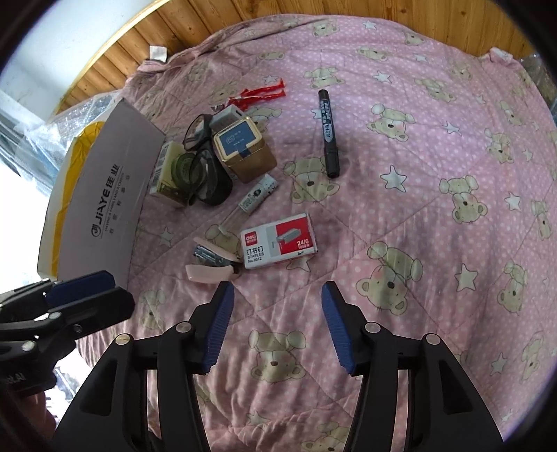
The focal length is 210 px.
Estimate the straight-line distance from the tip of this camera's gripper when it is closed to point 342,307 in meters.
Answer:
0.047

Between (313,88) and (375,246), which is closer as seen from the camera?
(375,246)

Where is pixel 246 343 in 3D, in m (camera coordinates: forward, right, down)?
(0.191, -0.029, 0.113)

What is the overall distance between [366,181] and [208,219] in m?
0.182

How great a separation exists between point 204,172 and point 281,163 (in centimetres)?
10.0

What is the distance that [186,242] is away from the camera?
0.810ft

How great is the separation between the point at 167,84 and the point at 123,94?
0.162 m

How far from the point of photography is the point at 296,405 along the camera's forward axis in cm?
15.7

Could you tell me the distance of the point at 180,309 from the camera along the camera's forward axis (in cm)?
22.3

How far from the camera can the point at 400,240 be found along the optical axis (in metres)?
0.174

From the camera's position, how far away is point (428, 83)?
20.5 centimetres

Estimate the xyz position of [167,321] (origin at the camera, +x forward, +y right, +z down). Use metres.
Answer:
(0.224, -0.134, 0.113)

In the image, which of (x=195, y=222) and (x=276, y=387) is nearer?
(x=276, y=387)

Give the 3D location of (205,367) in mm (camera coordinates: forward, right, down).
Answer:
(64, -26, 51)

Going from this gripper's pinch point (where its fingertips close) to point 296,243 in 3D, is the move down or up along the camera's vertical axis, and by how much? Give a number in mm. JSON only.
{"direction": "up", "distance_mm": 25}

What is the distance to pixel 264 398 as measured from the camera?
0.167 m

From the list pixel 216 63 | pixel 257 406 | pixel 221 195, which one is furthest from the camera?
pixel 216 63

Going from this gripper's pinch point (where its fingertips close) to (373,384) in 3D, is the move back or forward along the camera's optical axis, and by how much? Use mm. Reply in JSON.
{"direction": "back", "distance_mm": 81}

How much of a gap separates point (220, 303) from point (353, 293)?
0.126m

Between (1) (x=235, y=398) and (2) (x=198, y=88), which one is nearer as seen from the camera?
(1) (x=235, y=398)

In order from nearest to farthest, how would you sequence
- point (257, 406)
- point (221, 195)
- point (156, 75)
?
point (257, 406)
point (221, 195)
point (156, 75)

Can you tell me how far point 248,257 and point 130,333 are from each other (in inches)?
9.06

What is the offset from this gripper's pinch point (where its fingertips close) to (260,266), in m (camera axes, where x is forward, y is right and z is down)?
(0.071, -0.015, -0.002)

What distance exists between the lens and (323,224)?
0.202 m

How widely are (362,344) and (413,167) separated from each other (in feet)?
0.652

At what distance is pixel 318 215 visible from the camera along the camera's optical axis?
0.206 m

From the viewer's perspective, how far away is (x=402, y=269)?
16.7cm
